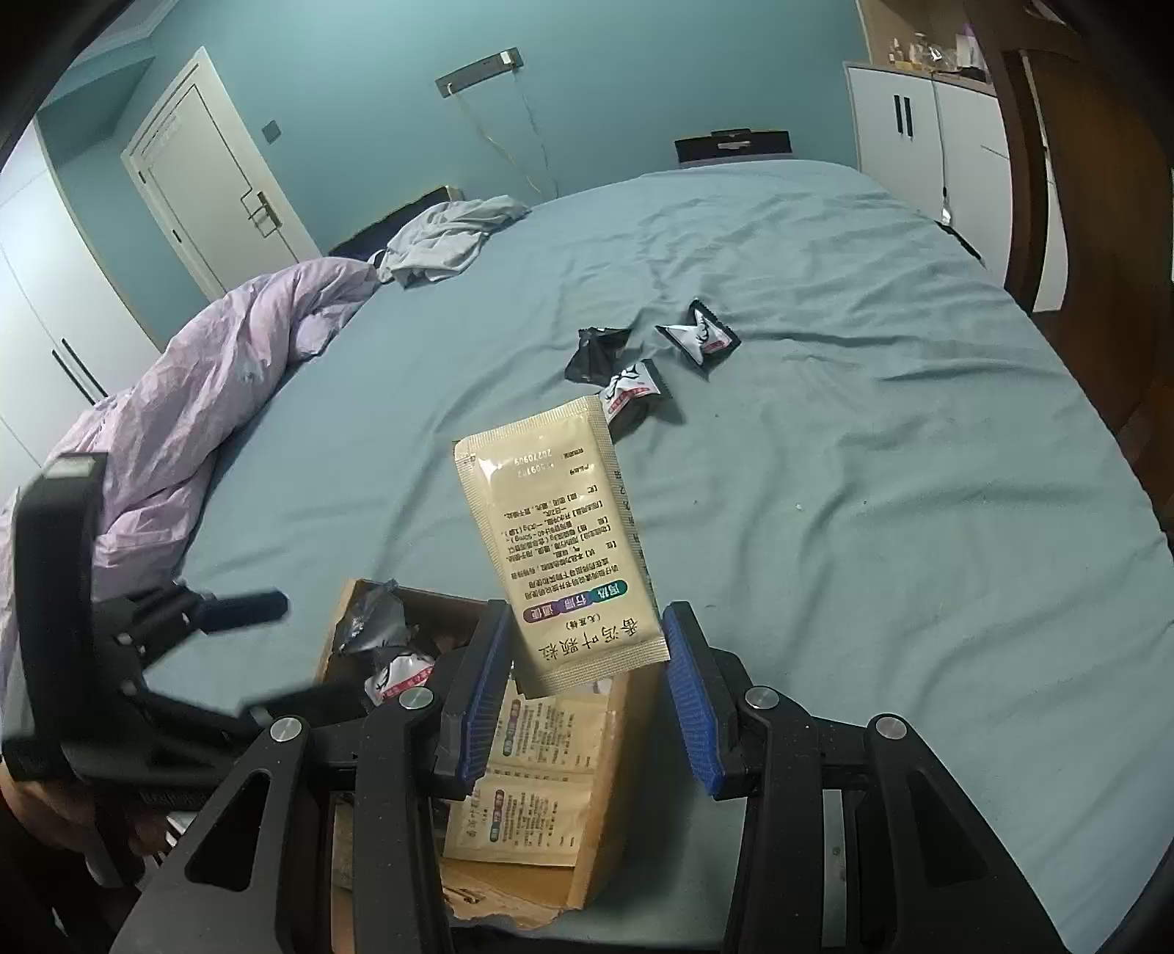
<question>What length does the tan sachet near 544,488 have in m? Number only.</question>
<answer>0.071</answer>
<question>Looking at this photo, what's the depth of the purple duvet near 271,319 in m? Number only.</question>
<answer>0.640</answer>
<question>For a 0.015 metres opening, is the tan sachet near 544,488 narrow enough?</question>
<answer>No.</answer>
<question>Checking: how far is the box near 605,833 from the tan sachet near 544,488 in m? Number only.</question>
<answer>0.140</answer>
